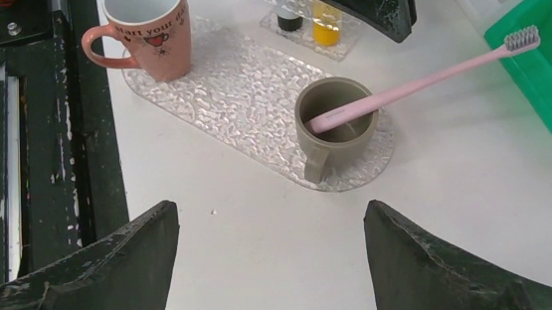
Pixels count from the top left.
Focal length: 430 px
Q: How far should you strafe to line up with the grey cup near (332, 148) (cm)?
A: Probably 4.5 cm to the right.
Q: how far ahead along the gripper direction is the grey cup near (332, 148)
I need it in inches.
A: I'd say 5.1 in.
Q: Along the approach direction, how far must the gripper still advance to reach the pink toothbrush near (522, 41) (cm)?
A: Around 14.6 cm to go.
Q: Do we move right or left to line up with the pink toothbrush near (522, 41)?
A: For the pink toothbrush near (522, 41), it's right.
